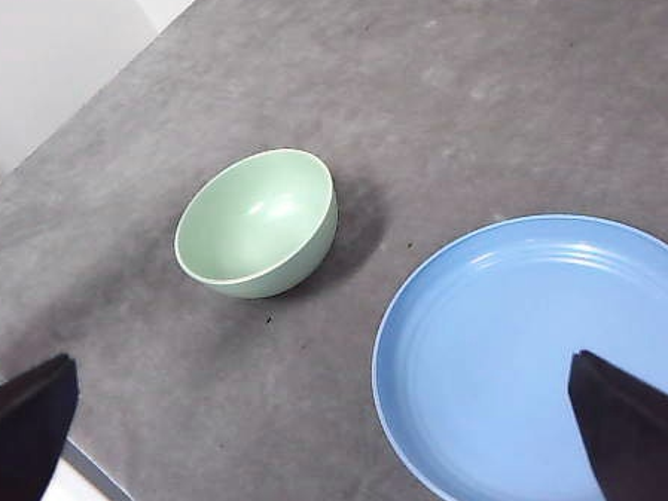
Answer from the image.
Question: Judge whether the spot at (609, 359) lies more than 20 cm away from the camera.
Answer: Yes.

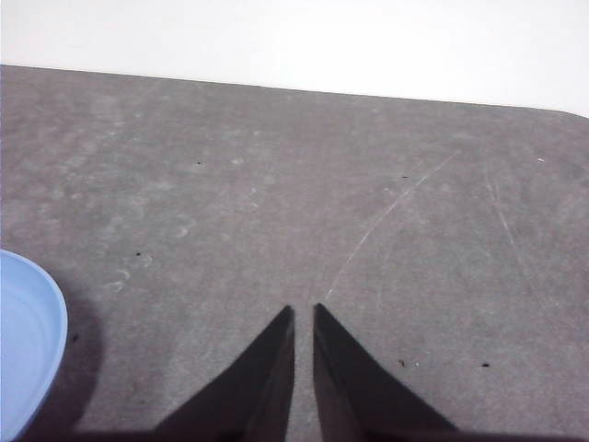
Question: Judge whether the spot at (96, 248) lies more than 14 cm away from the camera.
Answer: Yes.

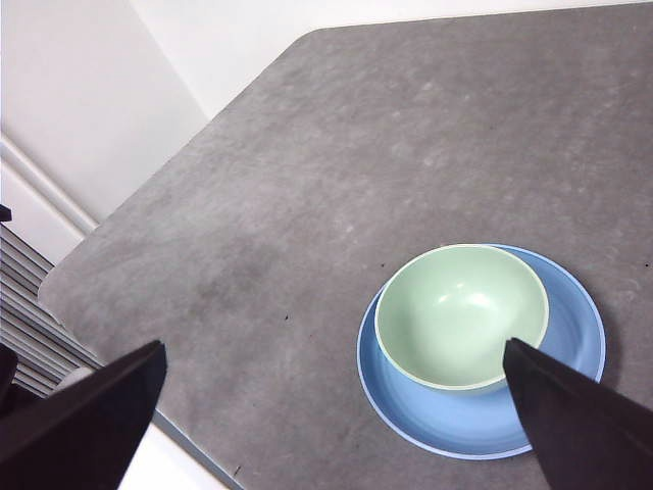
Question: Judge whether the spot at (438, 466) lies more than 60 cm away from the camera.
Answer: No.

